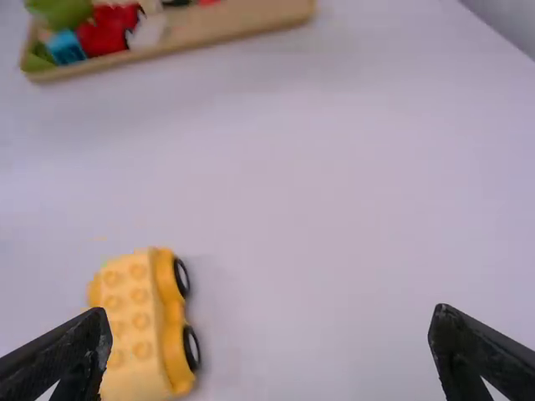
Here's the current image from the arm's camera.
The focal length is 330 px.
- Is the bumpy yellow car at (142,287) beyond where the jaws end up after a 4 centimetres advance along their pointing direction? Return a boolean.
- True
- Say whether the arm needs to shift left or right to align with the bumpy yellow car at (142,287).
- Left, judging by the image.
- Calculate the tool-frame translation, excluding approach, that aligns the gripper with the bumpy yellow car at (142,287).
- The gripper should go 7.7 centimetres left and 5.9 centimetres down.
